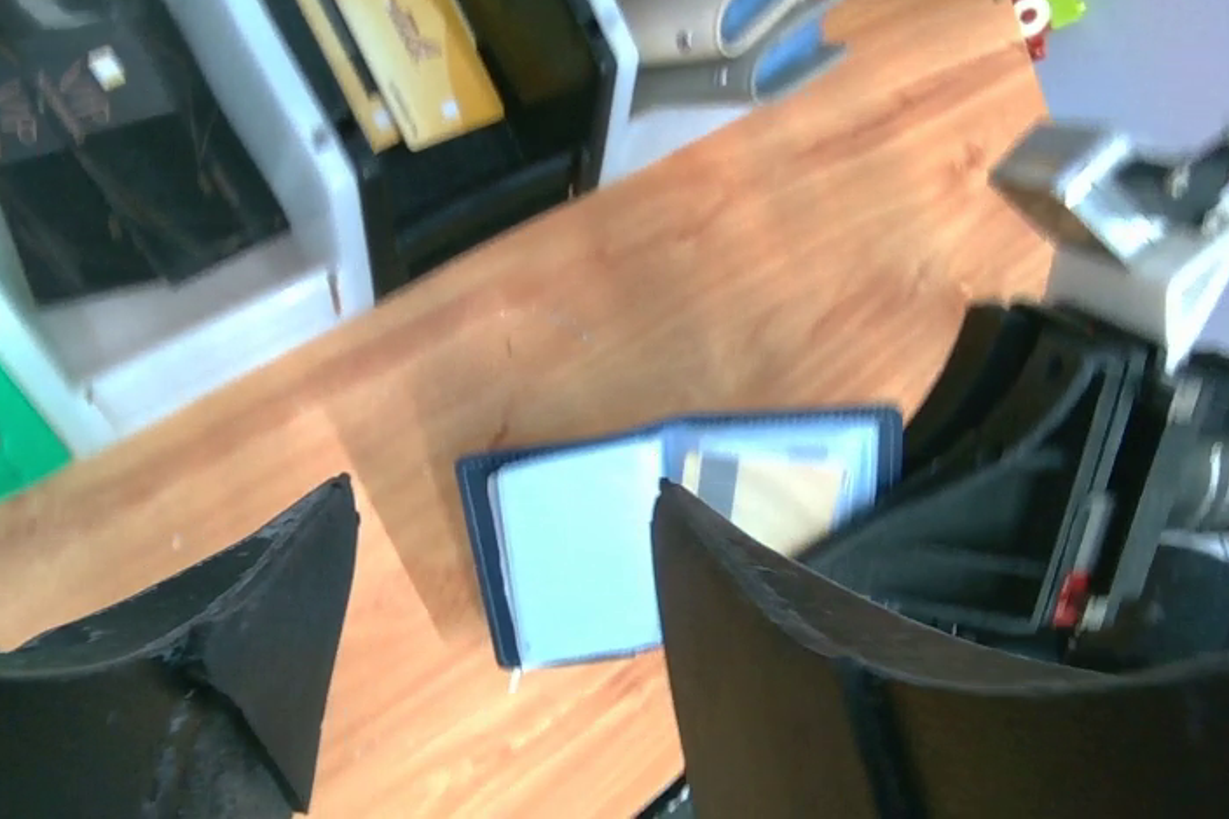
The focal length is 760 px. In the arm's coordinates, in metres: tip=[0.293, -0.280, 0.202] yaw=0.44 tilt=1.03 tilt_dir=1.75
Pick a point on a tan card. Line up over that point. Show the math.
Tan card: at (779, 498)
Spot straight below the gripper: (329, 481)
Error right in the image ≈ 0.137 m
Error up in the image ≈ -0.003 m
Image right, in the arm's axes = (cos(yaw), sin(yaw)) = (cos(0.44), sin(0.44)) = (0.905, 0.426)
Image up, in the arm's axes = (-sin(yaw), cos(yaw)) = (-0.426, 0.905)
Move = error right × image right + error up × image up = 0.137 × (0.905, 0.426) + (-0.003) × (-0.426, 0.905) = (0.125, 0.056) m
Target = tip + move = (0.293, -0.280) + (0.125, 0.056) = (0.418, -0.224) m
Distance to move = √(0.125² + 0.056²) = 0.137 m
Already lined up (within 0.02 m)? 0.137 ≥ 0.02, so no
